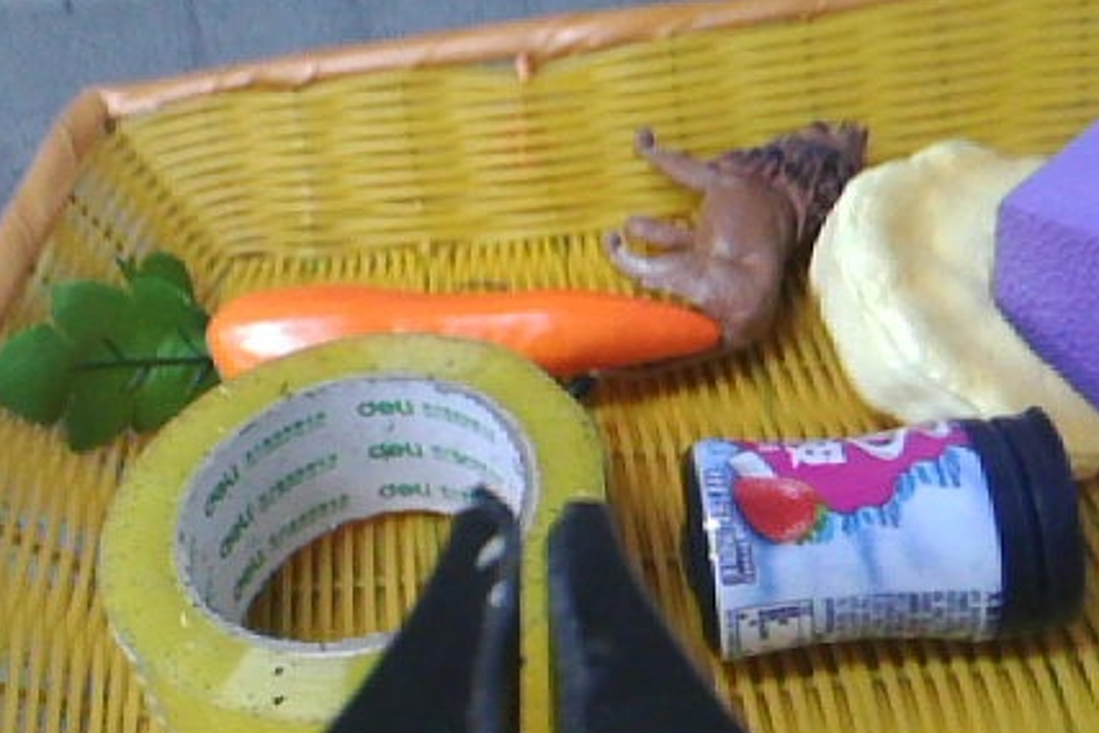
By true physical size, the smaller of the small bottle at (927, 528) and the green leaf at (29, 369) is the green leaf.
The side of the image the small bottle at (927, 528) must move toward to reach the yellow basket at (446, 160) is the left.
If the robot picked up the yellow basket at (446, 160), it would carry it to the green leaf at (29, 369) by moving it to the left in the frame.
